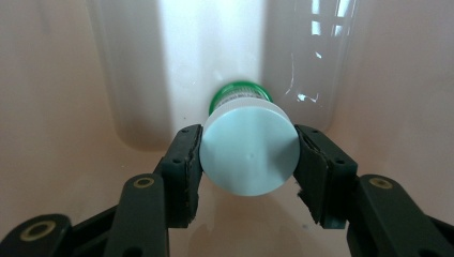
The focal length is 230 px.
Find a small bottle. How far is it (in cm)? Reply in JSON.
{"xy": [248, 141], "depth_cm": 8.7}
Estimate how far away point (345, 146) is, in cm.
16.8
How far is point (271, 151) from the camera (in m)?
0.088
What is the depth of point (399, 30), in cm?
13.6
